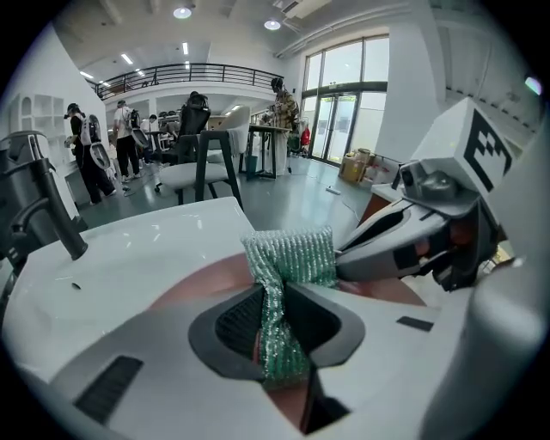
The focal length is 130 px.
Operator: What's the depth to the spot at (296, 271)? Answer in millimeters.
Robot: Roughly 108 mm from the viewpoint.
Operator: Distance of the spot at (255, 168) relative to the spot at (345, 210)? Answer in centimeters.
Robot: It comes to 149.2 cm.
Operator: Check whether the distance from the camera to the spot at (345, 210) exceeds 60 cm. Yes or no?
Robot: Yes
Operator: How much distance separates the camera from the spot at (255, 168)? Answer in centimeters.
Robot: The spot at (255, 168) sits about 204.5 cm away.
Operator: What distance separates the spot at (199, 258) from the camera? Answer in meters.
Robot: Somewhere near 0.156 m.
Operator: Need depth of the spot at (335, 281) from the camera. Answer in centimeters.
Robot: Its depth is about 11.1 cm.
